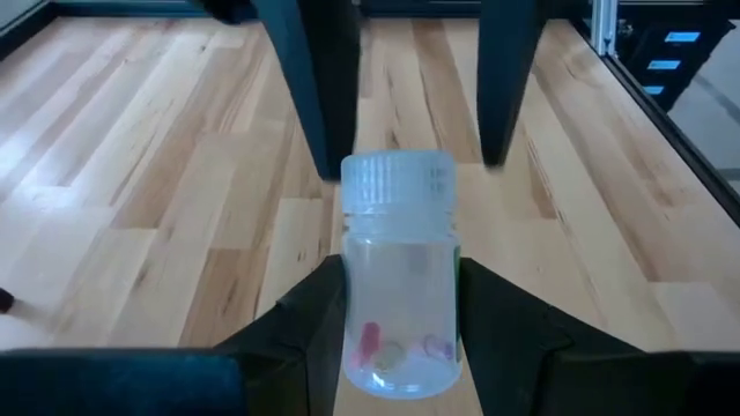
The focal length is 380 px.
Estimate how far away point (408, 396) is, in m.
0.09
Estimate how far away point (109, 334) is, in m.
0.23
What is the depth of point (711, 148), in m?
1.70
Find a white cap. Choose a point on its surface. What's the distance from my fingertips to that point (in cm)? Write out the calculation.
Where the fingertips would meet: pixel (407, 276), depth ≈ 11.0 cm
White cap: pixel (394, 179), depth ≈ 9.8 cm
Ahead = object depth - fingertip depth = 9.8 - 11.0 = -1.2 cm
Right of the fingertips ≈ -0.4 cm
Down from the fingertips ≈ -2.7 cm
Straight-line distance = √(ahead² + right² + down²) = √((-1.2)² + (-0.4)² + (-2.7)²) = 3.0 cm
